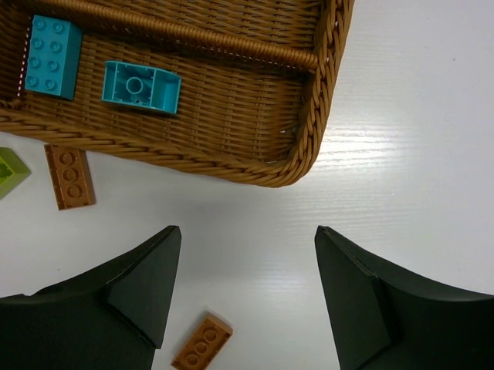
Is the lime-yellow studded plastic brick @ (14, 171) positioned to the right of the end effector?
1) No 2) Yes
1
To avoid a collision with the brown lego @ (67, 162), should the gripper sidestep left or right?
1) left 2) right
2
